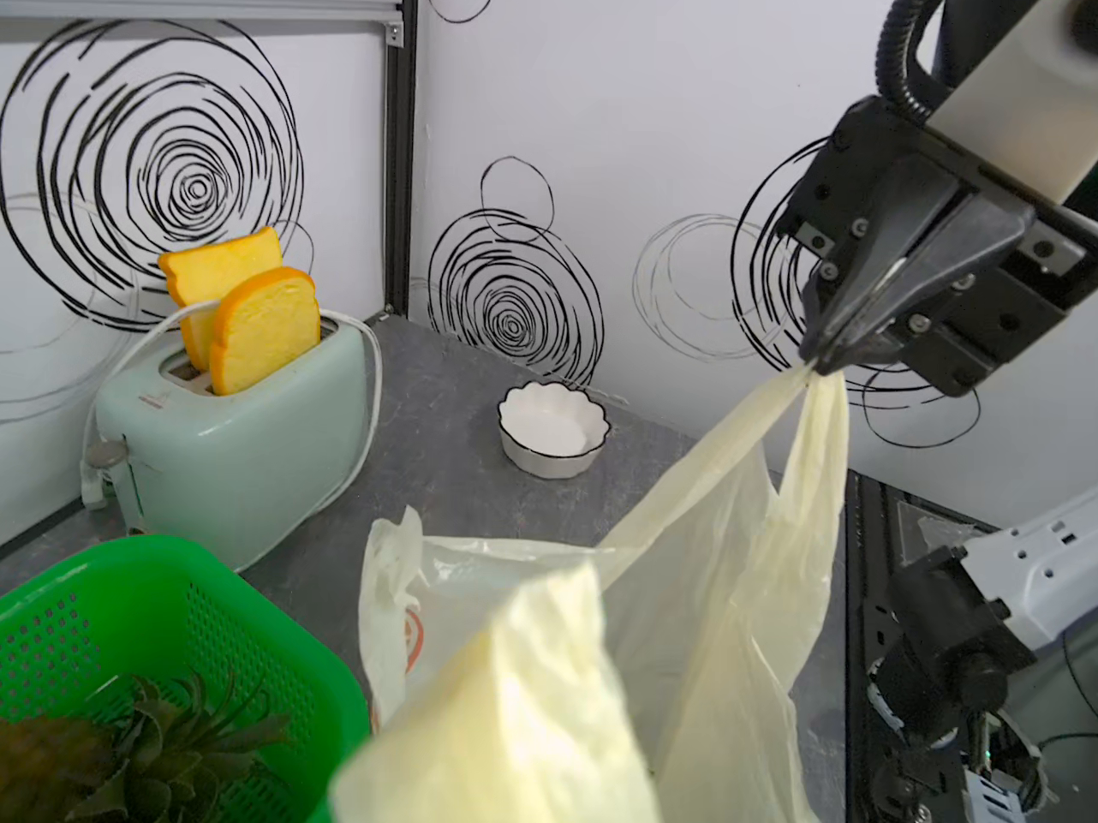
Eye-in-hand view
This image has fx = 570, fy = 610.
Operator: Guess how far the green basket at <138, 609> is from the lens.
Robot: 16.8 in
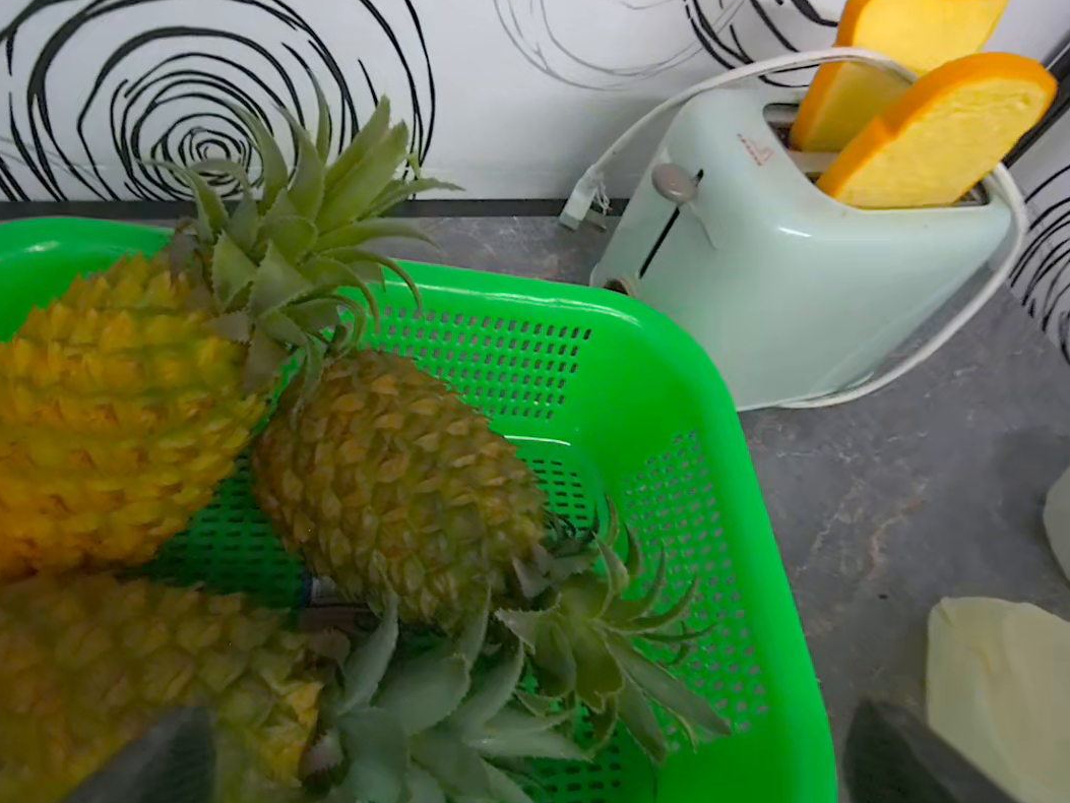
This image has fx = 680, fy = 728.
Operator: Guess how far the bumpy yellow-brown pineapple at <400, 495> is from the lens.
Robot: 10.9 in
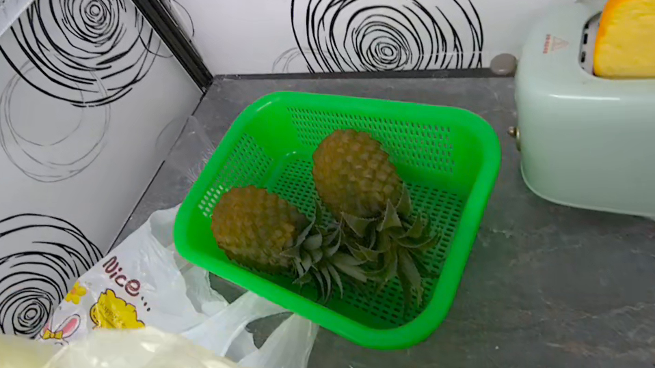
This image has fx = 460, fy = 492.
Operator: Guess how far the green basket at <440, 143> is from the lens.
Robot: 21.3 in
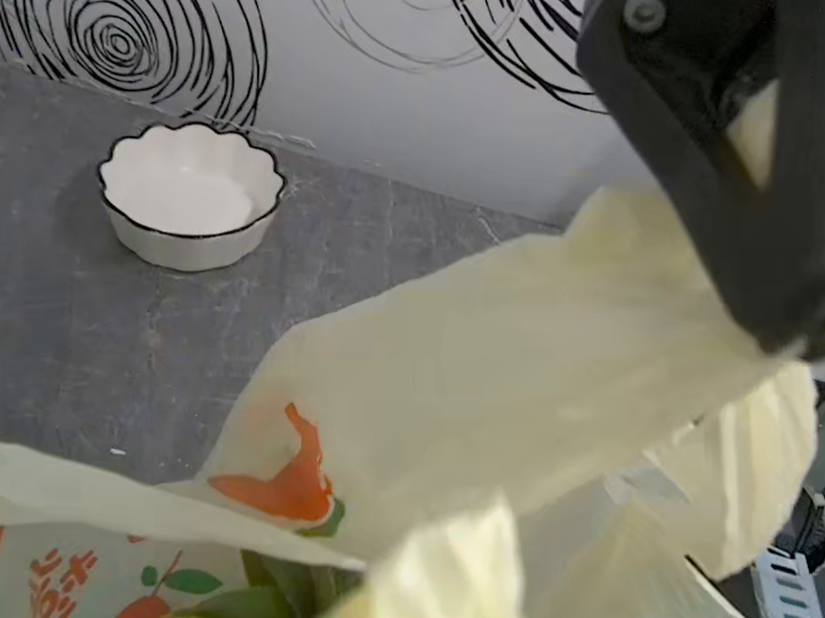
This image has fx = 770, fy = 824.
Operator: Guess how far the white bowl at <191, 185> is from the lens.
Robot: 25.2 in
